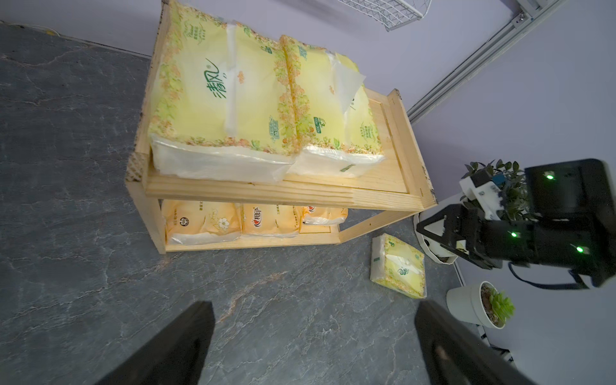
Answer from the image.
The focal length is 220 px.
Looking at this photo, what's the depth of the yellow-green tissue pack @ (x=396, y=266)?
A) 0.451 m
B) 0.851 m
A
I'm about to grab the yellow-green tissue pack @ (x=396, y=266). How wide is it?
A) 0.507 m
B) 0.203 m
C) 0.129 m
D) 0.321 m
C
